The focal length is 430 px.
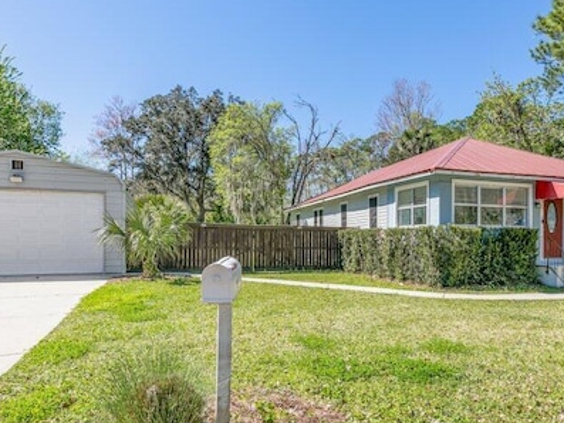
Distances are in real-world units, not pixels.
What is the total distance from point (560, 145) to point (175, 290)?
63.3ft

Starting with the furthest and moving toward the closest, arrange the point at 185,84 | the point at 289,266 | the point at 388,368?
1. the point at 185,84
2. the point at 289,266
3. the point at 388,368

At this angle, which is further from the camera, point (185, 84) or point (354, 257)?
point (185, 84)

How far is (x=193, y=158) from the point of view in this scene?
3084 centimetres

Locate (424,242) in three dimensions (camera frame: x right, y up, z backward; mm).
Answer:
(3547, -766, -10295)

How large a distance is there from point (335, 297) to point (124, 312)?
3943 mm

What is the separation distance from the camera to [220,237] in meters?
14.6

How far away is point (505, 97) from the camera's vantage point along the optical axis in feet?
68.6

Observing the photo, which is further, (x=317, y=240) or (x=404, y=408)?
(x=317, y=240)

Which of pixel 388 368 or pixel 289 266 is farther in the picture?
pixel 289 266

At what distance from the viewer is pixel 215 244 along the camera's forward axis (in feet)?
47.4

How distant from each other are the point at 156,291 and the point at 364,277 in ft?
21.0

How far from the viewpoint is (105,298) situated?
8.01 m

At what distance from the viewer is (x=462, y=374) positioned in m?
3.68

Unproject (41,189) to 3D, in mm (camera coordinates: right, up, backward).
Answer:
(-6679, 576, -12692)

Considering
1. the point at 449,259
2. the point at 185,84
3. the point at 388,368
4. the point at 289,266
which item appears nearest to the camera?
the point at 388,368

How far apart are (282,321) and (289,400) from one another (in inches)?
116

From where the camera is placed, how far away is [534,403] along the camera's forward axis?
3.06 meters

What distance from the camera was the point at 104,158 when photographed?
103 ft

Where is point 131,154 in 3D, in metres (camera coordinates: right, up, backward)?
(-10.35, 3.92, -31.08)

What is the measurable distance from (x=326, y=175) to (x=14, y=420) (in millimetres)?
29340

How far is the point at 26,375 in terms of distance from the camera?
3897 millimetres

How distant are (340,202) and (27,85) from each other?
838 inches
